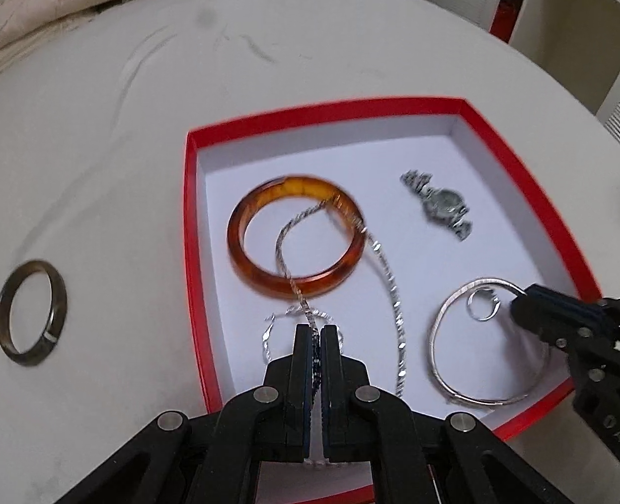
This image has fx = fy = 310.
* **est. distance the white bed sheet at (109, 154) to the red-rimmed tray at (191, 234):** 15.4 centimetres
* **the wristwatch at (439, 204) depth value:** 17.3 centimetres
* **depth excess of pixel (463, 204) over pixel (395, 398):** 9.5 centimetres
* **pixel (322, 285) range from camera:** 14.7 centimetres
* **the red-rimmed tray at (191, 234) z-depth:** 13.5 centimetres
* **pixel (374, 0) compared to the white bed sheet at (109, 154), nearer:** the white bed sheet at (109, 154)
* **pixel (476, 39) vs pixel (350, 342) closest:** pixel (350, 342)
